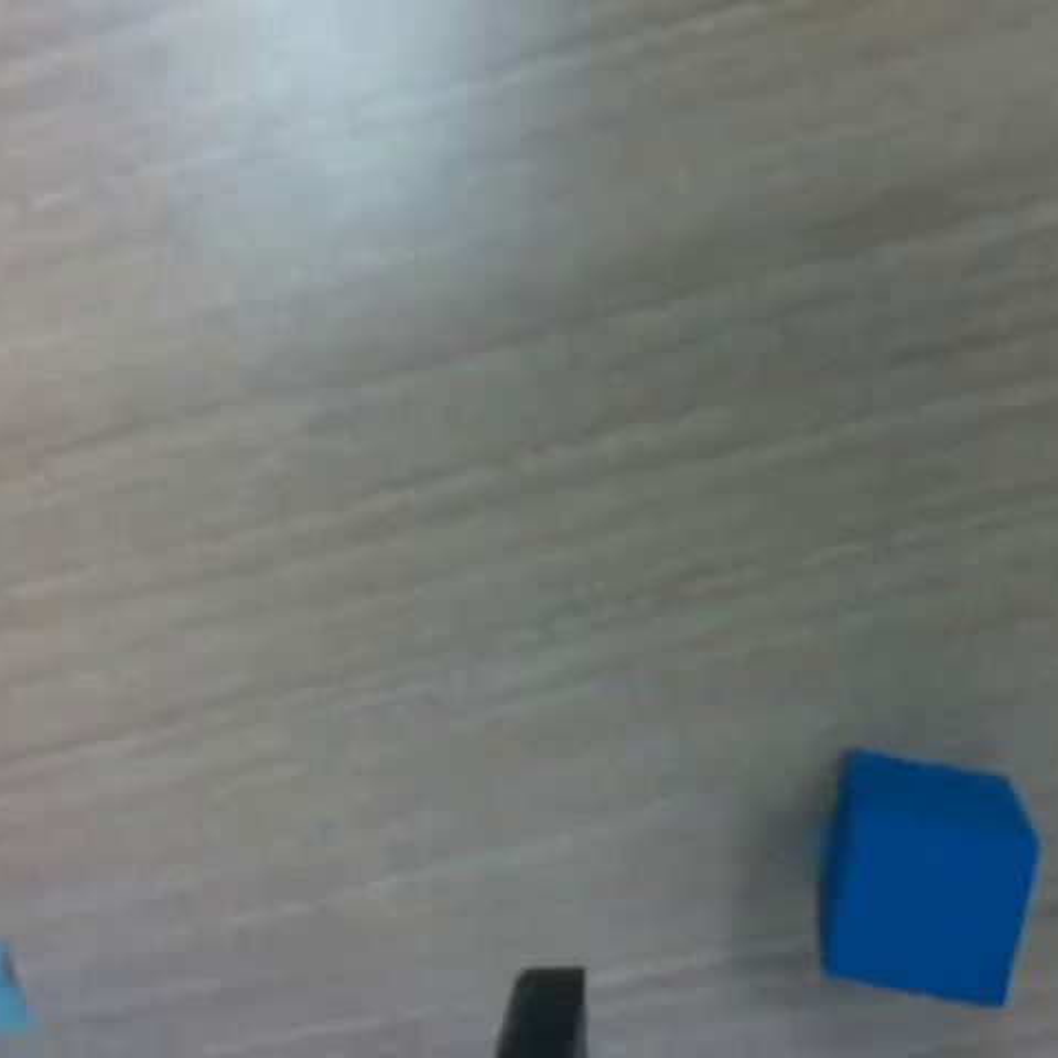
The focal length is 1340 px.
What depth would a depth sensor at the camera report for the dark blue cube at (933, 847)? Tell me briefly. 184 mm or so.
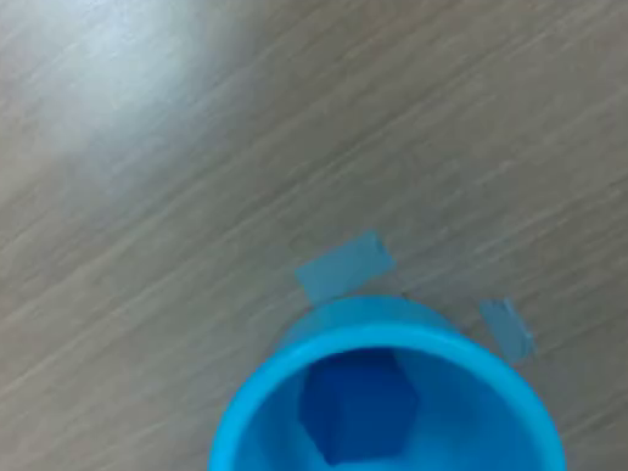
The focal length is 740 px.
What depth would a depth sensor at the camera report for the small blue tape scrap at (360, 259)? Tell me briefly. 271 mm or so.
